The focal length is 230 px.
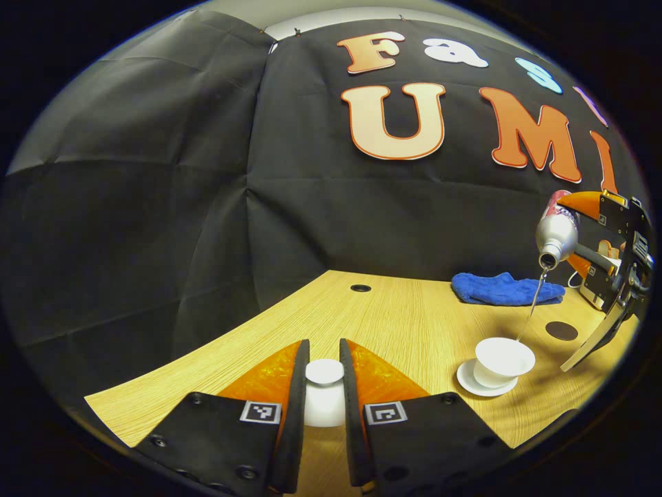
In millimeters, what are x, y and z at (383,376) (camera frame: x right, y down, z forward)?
(28, 75, 95)

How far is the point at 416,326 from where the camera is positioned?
0.372 metres

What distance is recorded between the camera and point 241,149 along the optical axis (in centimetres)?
60.8

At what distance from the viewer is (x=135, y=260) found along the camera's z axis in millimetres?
324

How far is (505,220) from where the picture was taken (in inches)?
19.84

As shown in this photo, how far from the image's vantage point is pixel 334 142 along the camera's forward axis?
631mm

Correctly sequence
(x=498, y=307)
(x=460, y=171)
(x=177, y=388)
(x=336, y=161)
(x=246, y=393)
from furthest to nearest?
(x=336, y=161) → (x=460, y=171) → (x=498, y=307) → (x=177, y=388) → (x=246, y=393)

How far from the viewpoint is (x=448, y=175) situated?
0.544 metres

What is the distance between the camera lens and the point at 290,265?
737 mm

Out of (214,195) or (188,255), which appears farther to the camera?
(214,195)

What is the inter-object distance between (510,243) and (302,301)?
2.088ft

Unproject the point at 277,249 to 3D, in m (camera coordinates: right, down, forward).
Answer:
(-0.178, 0.003, 0.720)

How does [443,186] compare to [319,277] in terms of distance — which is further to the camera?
[319,277]

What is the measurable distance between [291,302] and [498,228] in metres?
0.627

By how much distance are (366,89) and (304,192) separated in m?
0.468

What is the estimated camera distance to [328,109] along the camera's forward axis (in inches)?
23.69

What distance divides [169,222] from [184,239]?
0.210 feet
